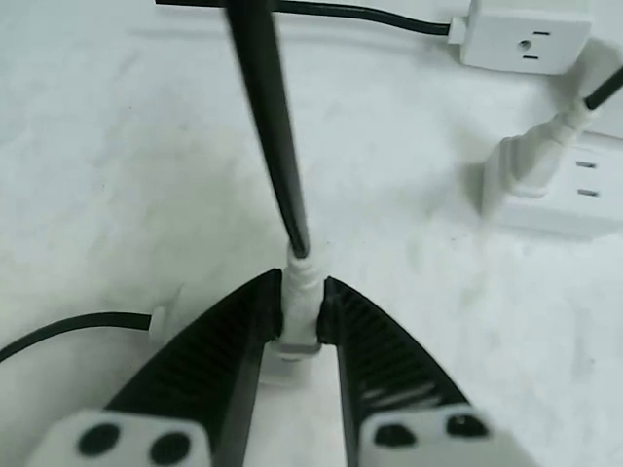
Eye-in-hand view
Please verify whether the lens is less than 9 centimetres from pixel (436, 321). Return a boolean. false
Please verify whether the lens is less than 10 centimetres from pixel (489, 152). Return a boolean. false
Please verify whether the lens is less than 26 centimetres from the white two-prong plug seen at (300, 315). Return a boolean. true
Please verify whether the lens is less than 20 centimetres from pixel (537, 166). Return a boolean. true
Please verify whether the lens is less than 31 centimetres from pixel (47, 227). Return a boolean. true
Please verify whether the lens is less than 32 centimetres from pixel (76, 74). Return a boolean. true
